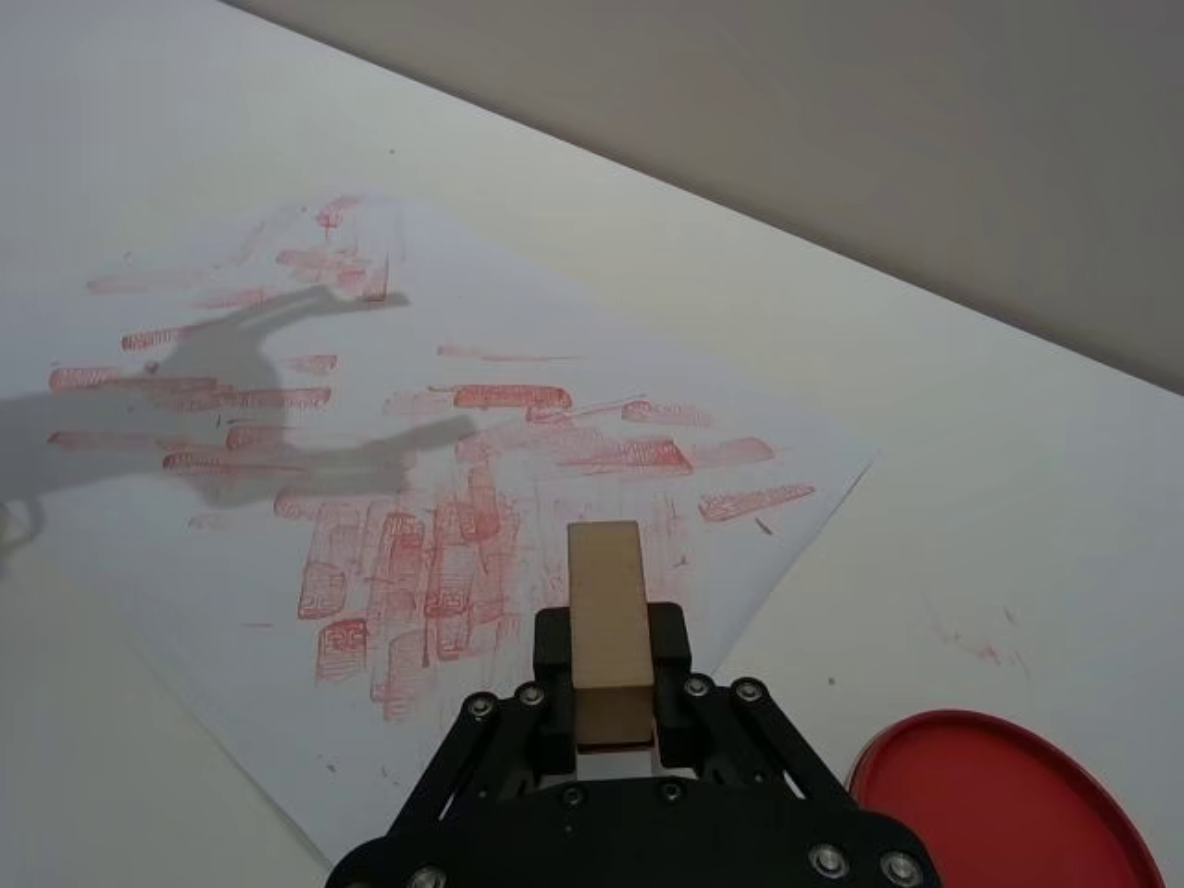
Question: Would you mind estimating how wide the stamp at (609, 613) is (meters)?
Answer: approx. 0.017 m

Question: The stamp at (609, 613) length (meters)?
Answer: approx. 0.050 m

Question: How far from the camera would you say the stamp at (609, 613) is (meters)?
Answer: approx. 0.160 m

